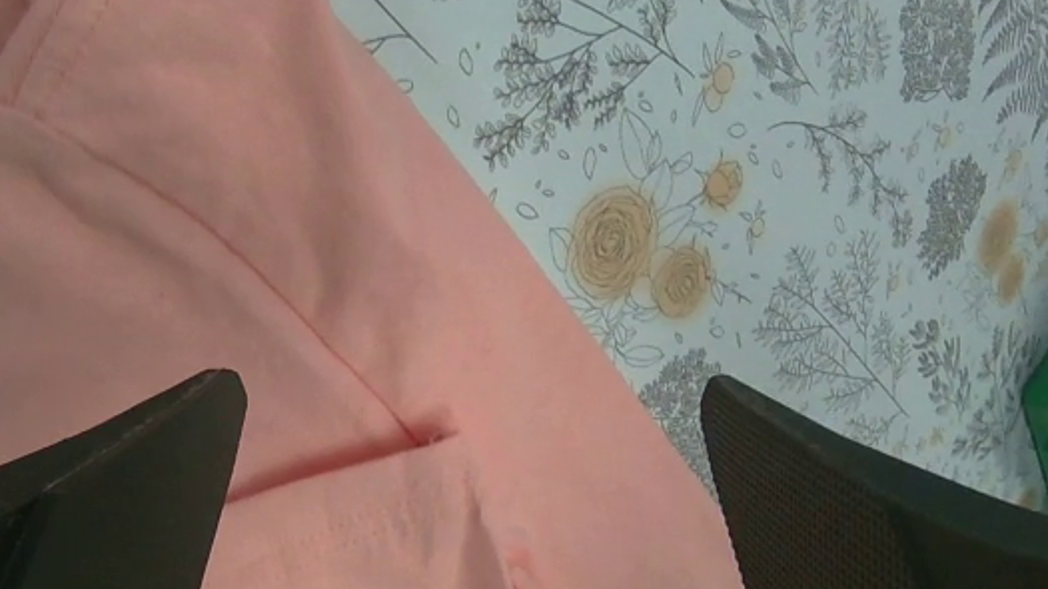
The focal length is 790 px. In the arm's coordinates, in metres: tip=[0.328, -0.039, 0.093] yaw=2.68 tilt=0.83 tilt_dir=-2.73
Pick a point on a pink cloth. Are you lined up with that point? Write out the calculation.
Pink cloth: pixel (136, 172)
Spot straight below the gripper: (332, 313)
Offset right in the picture: about -0.042 m
Offset up in the picture: about 0.037 m
Picture right, in the arm's axes = (cos(yaw), sin(yaw)) = (cos(2.68), sin(2.68)) = (-0.895, 0.445)
Picture up, in the arm's axes = (-sin(yaw), cos(yaw)) = (-0.445, -0.895)
Move = offset right * picture right + offset up * picture up = -0.042 * (-0.895, 0.445) + 0.037 * (-0.445, -0.895) = (0.021, -0.052) m
Goal = tip + move = (0.328, -0.039) + (0.021, -0.052) = (0.349, -0.091) m
Distance to move = sqrt(0.021^2 + (-0.052)^2) = 0.056 m
Lined up (within 0.02 m)? 0.056 >= 0.02, so no
